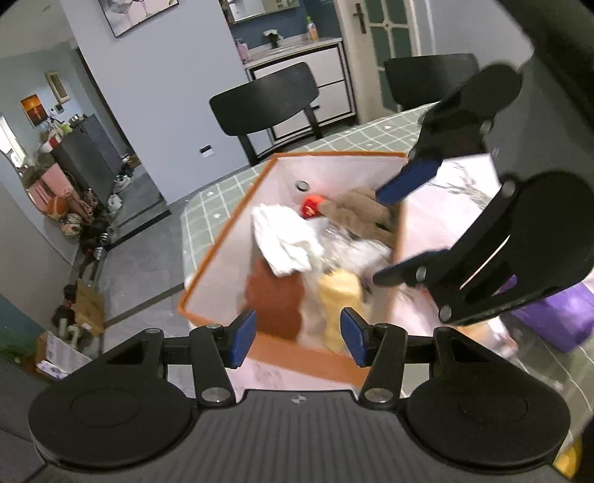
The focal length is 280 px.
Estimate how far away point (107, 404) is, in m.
0.045
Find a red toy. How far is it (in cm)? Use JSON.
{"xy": [311, 206], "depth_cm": 42.3}
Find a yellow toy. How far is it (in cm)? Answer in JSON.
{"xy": [340, 294], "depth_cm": 28.2}
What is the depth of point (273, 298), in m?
0.310
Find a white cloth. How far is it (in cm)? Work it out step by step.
Pixel: (286, 238)
Opposite edges: (259, 250), (310, 225)
Span in the image = sqrt((310 - 259)^2 + (250 - 225)^2) = 57 px
Physical span ≈ 7.6 cm
Distance = focal length * physical span / span in the image = 280 * 7.6 / 57 = 37.3 cm
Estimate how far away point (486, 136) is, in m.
0.099
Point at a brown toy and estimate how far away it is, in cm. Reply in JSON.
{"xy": [273, 297], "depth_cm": 31.0}
